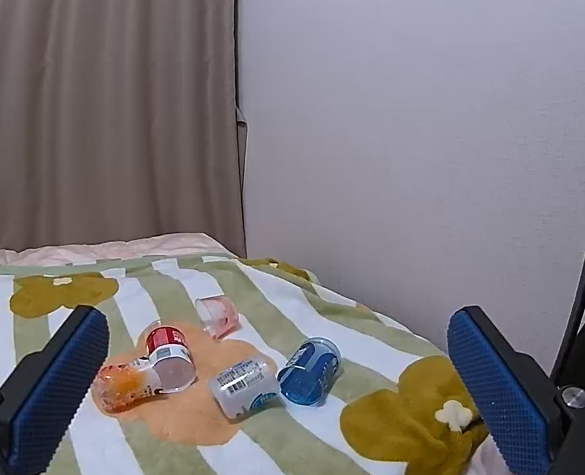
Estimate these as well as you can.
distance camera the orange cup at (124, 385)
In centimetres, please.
46.5
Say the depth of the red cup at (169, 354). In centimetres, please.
51.3
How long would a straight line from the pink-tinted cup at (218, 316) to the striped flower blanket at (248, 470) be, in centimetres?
29.9
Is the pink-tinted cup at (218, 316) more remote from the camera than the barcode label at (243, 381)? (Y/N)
Y
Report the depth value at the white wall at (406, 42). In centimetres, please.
74.5
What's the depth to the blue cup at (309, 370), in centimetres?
49.5
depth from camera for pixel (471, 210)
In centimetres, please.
69.4
